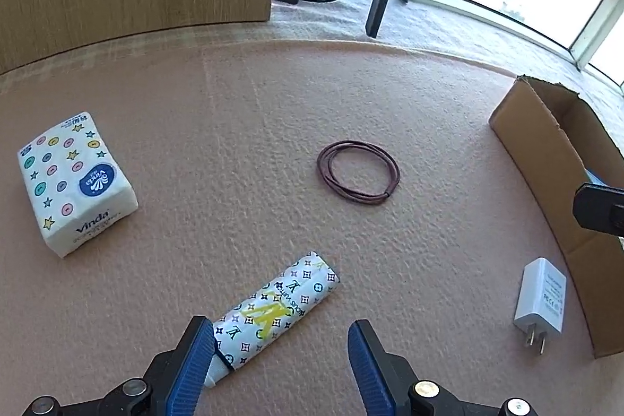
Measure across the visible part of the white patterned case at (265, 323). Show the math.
Real span ~ 2.3 cm
Endpoints: (246, 299), (277, 338)
Span in pixels = sqrt((277 - 246)**2 + (338 - 299)**2) = 50 px
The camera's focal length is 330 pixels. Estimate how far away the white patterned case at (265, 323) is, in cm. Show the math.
Distance = focal length * real span / span in pixels = 330 * 2.3 / 50 = 15.2 cm
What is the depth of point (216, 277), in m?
0.16
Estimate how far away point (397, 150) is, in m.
0.22
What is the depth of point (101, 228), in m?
0.16
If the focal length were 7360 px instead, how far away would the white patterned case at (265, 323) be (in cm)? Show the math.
Distance = focal length * real span / span in pixels = 7360 * 2.3 / 50 = 338.6 cm
